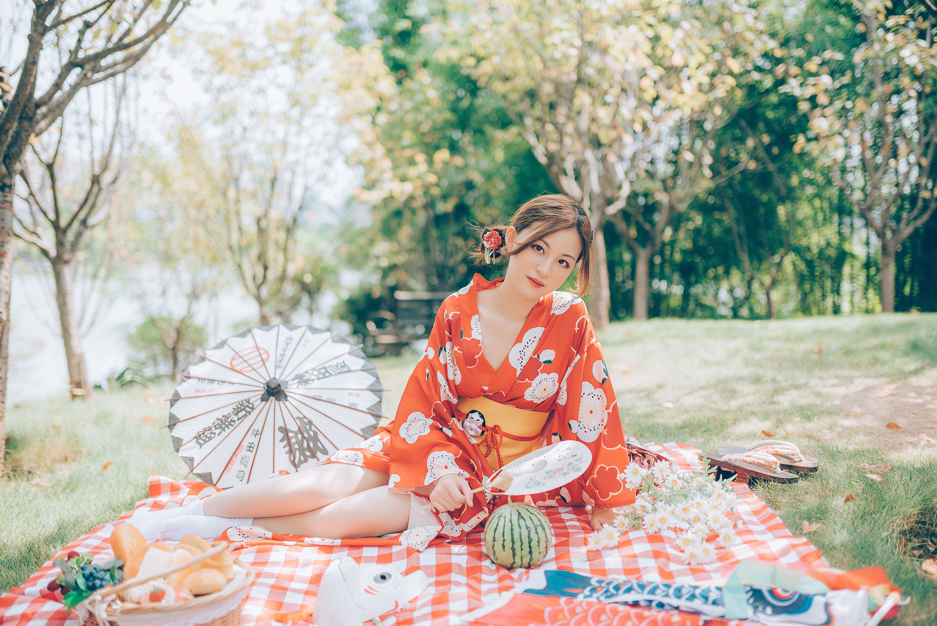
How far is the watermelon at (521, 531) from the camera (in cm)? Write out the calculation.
Edge pixels: (484, 536), (551, 536)
Real span ~ 22.7 cm
Apparent span = 551 - 484 = 67 px
Focal length ~ 550 px
Depth = focal length * real span / apparent span = 550 * 22.7 / 67 = 186.3 cm
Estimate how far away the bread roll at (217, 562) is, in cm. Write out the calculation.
Edge pixels: (201, 564), (233, 564)
Real span ~ 9.1 cm
Apparent span = 233 - 201 = 32 px
Depth = focal length * real span / apparent span = 550 * 9.1 / 32 = 156.4 cm
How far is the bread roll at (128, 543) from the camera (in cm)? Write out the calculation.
Edge pixels: (115, 556), (140, 532)
Real span ~ 10.4 cm
Apparent span = sqrt((140 - 115)**2 + (556 - 532)**2) = 35 px
Depth = focal length * real span / apparent span = 550 * 10.4 / 35 = 163.4 cm
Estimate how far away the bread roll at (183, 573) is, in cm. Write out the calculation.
Edge pixels: (181, 548), (181, 585)
Real span ~ 10.5 cm
Apparent span = 585 - 548 = 37 px
Depth = focal length * real span / apparent span = 550 * 10.5 / 37 = 156.1 cm
